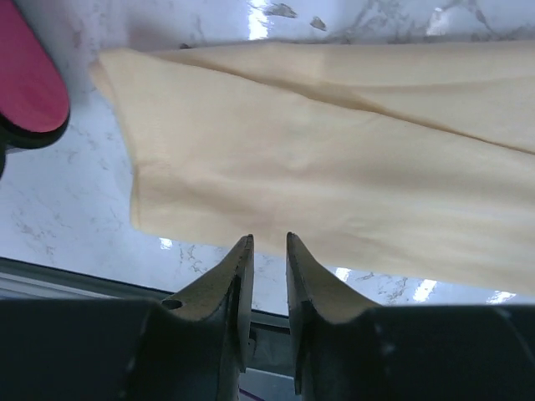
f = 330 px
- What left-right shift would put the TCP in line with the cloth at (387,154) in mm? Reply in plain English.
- The side offset from the fingertips to the cloth at (387,154) works out to 80 mm to the right.
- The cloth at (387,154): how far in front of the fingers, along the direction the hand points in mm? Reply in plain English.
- Looking down the gripper's axis, the fingertips are behind the cloth at (387,154) by 85 mm.
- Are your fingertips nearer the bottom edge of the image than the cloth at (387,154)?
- Yes.
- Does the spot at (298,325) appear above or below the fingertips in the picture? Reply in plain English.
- In the picture, the spot at (298,325) is below the fingertips.
